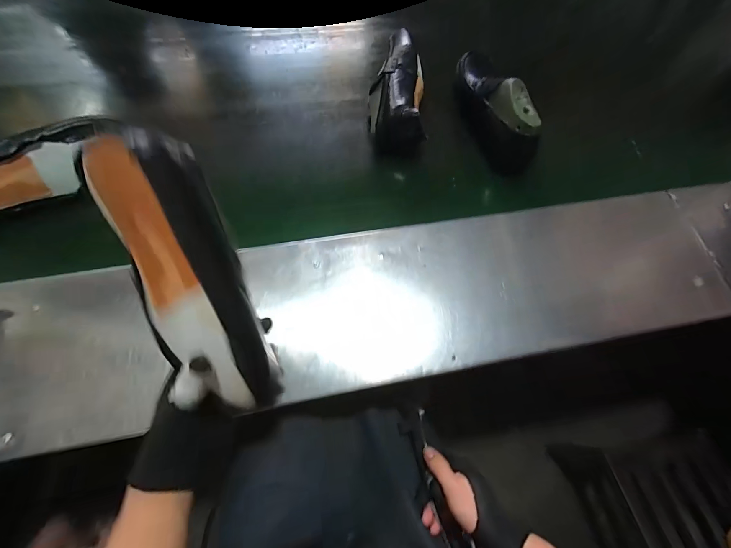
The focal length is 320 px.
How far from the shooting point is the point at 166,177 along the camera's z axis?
0.261 m

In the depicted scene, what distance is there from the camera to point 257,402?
0.305 meters

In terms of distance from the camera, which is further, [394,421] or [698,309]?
[698,309]

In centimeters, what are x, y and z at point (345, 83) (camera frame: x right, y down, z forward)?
(-4.3, -40.2, 68.3)

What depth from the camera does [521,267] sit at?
85.6 cm

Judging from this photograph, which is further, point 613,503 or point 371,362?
point 613,503

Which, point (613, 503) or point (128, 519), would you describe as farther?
point (613, 503)

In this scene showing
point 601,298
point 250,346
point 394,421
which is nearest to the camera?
point 250,346

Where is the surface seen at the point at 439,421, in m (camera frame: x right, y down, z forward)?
(0.270, 0.535, 1.179)

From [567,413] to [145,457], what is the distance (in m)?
1.145

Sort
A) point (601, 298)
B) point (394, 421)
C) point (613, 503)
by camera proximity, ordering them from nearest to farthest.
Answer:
point (394, 421)
point (601, 298)
point (613, 503)

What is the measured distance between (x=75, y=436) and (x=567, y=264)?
0.931m

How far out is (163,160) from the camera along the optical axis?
0.264 m

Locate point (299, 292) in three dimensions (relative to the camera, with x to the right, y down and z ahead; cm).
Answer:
(-9.2, 2.6, 45.2)

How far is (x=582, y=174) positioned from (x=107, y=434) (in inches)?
49.92

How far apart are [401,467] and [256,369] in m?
0.284

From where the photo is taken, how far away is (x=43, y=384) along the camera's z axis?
1.244 ft

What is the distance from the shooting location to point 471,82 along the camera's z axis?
2.071 feet

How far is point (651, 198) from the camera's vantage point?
1.925ft

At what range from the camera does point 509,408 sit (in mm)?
1122

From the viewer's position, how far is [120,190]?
0.255 meters

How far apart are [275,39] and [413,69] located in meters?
0.362

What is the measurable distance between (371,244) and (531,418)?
3.148ft
